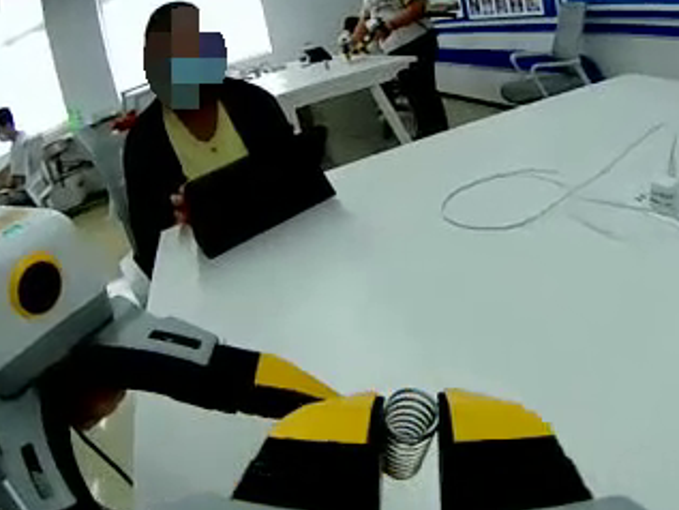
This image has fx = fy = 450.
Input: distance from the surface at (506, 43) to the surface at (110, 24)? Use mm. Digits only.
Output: 3982
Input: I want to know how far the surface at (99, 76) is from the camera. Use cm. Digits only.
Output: 407.8
